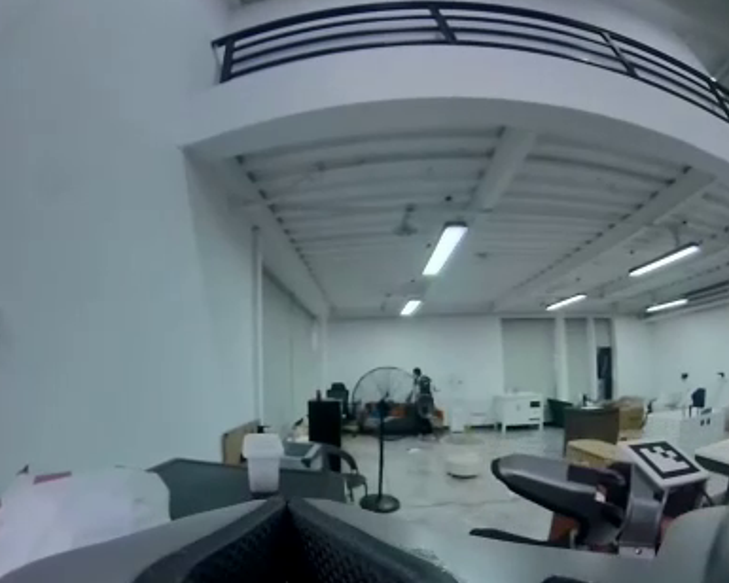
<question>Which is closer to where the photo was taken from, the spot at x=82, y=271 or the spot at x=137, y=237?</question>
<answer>the spot at x=82, y=271</answer>
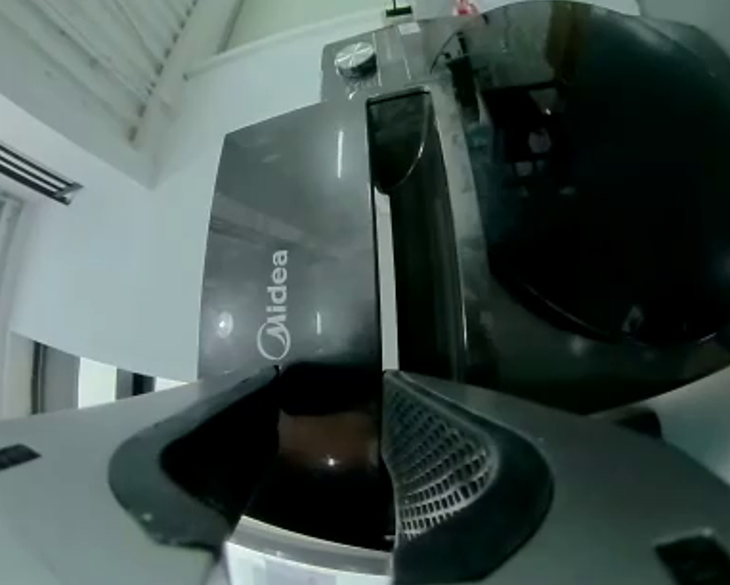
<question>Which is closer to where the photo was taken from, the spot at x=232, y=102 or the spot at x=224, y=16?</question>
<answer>the spot at x=232, y=102</answer>
